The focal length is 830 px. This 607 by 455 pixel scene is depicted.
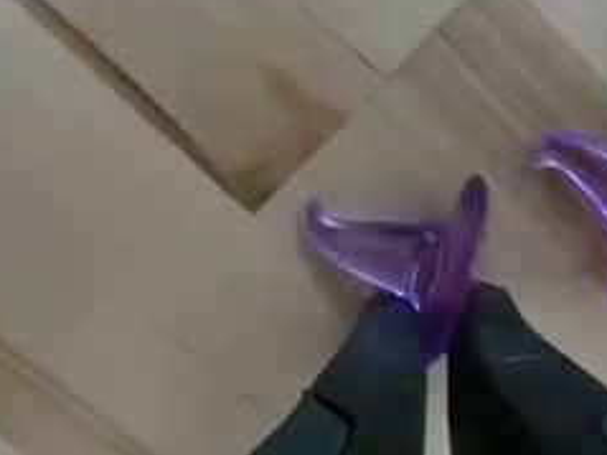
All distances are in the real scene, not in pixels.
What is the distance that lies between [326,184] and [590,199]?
0.035 m

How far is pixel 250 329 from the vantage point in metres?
0.108

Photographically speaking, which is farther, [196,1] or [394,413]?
[196,1]

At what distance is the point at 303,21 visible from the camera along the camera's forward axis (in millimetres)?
99

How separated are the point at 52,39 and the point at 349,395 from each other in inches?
2.17

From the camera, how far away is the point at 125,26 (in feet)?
0.322

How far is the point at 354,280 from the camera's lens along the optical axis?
107 millimetres

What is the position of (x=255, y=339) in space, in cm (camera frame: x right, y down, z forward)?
(-0.6, 1.4, 10.8)

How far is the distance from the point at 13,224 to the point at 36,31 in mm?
23

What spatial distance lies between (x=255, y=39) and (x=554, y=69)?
3.8 centimetres

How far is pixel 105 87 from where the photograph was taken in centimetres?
10.0

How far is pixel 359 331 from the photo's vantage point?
9.1 centimetres

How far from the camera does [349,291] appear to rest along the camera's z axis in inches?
4.23

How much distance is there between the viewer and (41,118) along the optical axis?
100 mm

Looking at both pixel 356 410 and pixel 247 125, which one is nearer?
pixel 356 410

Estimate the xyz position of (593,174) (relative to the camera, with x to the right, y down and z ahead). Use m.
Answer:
(0.038, -0.007, 0.105)

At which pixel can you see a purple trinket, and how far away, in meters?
(417,245), 0.106 meters
